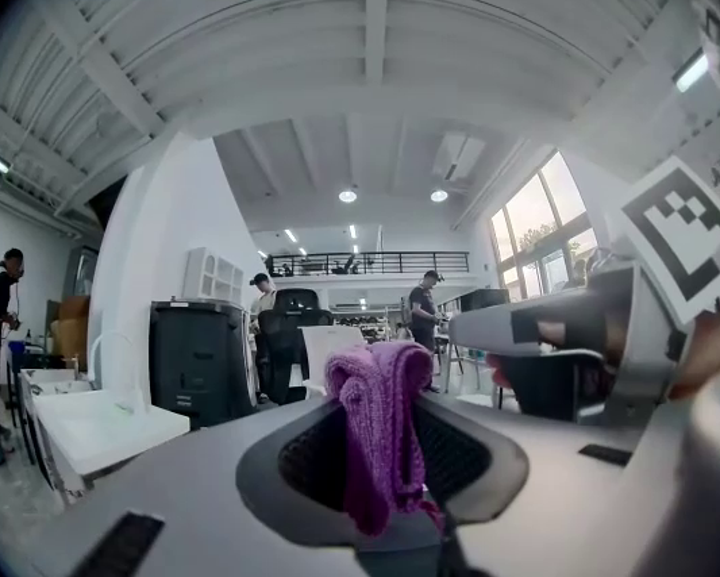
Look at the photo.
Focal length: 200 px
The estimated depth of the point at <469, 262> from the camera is 7.0 metres.
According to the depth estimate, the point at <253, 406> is 1.4 metres from the camera.
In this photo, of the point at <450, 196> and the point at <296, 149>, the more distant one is the point at <450, 196>.
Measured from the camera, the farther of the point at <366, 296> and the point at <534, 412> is the point at <366, 296>.
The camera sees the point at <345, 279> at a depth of 6.9 metres.
